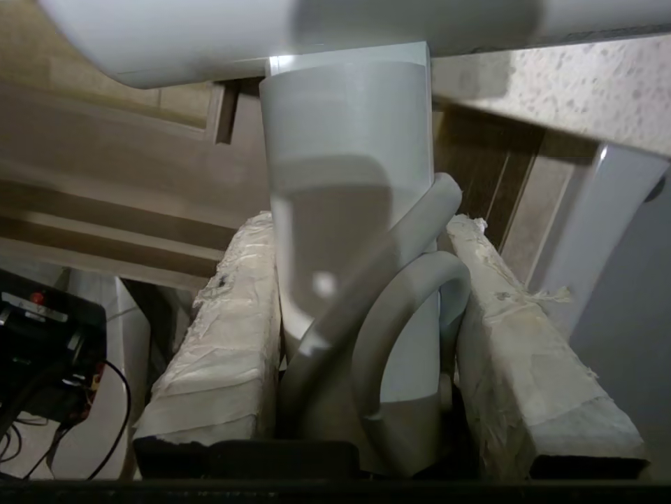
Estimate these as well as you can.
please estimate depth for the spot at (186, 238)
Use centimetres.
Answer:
74.6 cm
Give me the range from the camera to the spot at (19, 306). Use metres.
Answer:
0.895 m
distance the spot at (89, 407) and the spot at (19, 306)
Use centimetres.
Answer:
25.0 cm
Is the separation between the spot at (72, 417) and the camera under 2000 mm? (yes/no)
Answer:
yes
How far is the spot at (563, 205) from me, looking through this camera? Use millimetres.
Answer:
503 mm
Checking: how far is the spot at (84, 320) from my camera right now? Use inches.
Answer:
35.4 in
